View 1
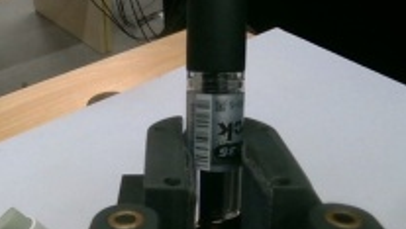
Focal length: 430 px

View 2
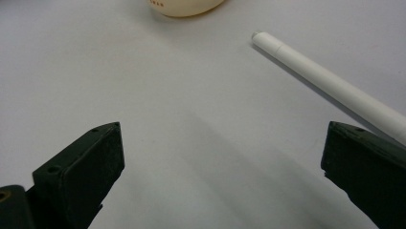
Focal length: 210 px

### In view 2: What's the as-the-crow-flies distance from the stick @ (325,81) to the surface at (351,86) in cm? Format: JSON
{"estimate_cm": 1.6}

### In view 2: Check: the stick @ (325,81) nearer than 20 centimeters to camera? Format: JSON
{"estimate": true}

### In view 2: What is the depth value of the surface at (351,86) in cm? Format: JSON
{"estimate_cm": 13.6}

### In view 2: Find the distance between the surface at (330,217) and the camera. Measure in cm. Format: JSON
{"estimate_cm": 10.7}

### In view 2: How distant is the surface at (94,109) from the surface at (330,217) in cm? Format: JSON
{"estimate_cm": 18.1}

